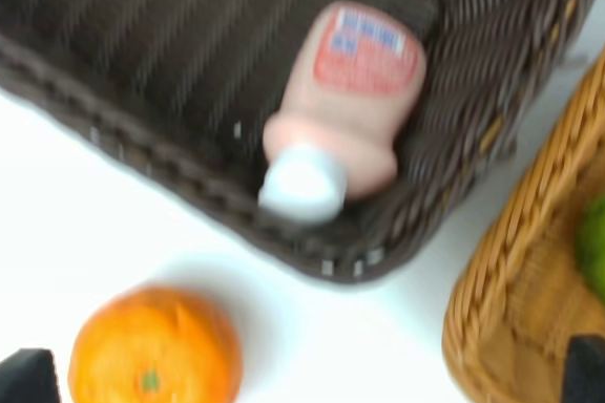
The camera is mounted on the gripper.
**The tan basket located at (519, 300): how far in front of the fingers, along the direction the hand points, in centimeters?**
Approx. 15.9 centimeters.

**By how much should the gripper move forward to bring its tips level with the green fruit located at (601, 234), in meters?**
Approx. 0.145 meters.

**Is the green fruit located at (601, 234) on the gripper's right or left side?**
Right.

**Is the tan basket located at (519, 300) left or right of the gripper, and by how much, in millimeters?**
Right by 103 millimeters.

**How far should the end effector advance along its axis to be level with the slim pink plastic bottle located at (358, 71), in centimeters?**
Approx. 17.0 centimeters.

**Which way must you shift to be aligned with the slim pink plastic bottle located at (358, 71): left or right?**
Right.

